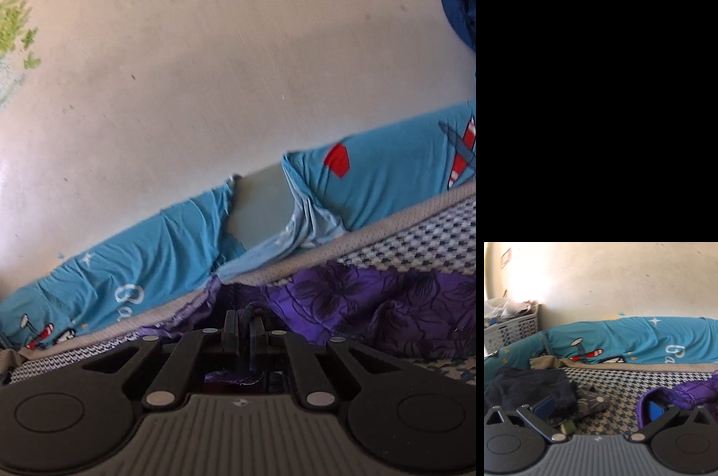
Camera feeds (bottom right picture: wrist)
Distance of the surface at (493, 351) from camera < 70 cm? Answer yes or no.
Yes.
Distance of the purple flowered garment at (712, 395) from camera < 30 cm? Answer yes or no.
Yes.
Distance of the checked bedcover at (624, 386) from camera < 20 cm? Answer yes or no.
No.
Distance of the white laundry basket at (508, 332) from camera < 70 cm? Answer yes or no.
Yes.
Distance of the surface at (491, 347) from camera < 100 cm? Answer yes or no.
Yes.
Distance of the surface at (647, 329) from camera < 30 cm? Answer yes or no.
No.
